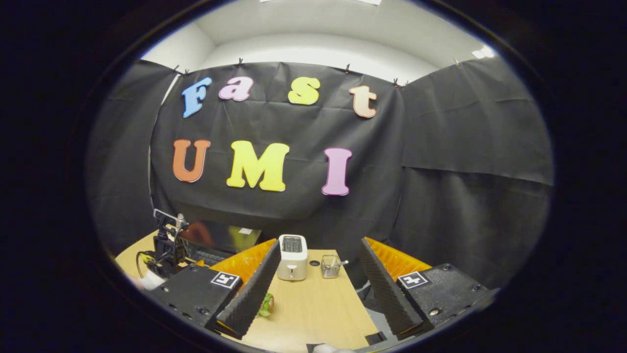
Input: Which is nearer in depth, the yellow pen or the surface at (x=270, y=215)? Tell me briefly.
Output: This photo doesn't show any yellow pen.
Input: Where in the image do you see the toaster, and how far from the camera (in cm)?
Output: (x=292, y=257), 50.7 cm
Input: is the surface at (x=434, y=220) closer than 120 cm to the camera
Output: Yep
